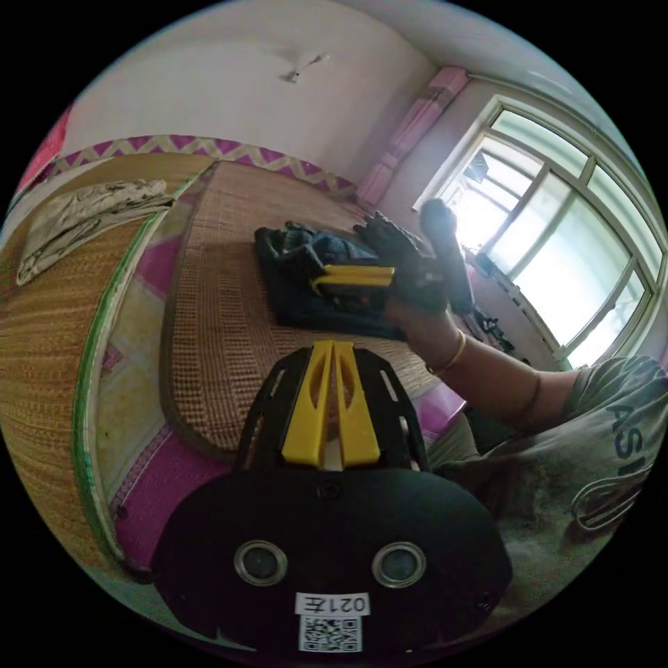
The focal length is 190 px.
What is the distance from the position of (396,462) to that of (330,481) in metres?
0.024

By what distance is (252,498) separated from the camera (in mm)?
43

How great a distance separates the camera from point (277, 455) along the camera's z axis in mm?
61

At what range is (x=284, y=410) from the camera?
0.077 meters

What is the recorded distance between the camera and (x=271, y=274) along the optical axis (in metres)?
0.298

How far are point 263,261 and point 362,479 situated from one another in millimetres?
351

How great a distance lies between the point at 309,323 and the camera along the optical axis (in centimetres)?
28.5

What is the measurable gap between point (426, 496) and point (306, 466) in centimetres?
4.1

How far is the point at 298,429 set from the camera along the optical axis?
7.0 centimetres

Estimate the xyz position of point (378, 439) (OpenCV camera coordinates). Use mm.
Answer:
(15, 36, 66)

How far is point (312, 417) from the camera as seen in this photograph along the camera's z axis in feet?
0.247

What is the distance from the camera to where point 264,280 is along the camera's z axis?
30.3 cm

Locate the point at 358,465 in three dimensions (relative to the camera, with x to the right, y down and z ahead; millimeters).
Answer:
(7, 43, 60)

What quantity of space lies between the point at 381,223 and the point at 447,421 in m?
0.746

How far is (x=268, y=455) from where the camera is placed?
2.36 inches

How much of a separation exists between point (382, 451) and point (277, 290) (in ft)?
0.892

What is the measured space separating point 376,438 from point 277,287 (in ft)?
0.893

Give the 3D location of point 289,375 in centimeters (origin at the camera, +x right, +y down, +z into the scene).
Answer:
(-2.4, 1.7, 9.4)
